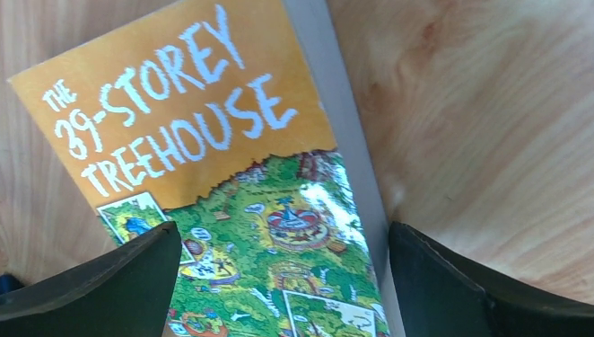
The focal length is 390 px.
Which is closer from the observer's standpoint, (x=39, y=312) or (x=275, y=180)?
(x=39, y=312)

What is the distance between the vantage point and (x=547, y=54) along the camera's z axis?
105 mm

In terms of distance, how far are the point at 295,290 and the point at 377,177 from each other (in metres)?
0.055

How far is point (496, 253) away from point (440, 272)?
57mm

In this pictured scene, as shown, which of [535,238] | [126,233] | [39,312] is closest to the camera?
[39,312]

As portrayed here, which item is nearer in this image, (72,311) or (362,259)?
(72,311)

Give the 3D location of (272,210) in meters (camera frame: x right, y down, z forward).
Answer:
(-0.009, 0.015, 0.135)

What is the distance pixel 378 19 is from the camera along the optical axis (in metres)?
0.115

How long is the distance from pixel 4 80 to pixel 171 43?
13.0 cm

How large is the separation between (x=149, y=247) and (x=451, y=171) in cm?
10.1

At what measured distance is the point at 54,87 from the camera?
0.141 meters

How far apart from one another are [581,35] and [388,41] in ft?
0.159

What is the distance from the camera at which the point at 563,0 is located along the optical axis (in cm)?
9.9

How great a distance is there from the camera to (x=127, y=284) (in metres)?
0.098

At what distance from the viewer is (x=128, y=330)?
0.324 ft

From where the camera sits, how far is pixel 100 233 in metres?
0.227

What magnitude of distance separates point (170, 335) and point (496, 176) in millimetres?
235

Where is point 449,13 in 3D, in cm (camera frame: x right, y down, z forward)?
(4.2, -4.2, 10.8)

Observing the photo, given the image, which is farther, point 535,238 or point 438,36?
point 535,238

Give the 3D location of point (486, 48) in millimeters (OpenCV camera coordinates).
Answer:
(53, -33, 109)

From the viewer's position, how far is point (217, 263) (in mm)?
161

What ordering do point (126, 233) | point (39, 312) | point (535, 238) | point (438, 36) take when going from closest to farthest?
point (39, 312)
point (438, 36)
point (535, 238)
point (126, 233)

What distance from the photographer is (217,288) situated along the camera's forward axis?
0.556 ft
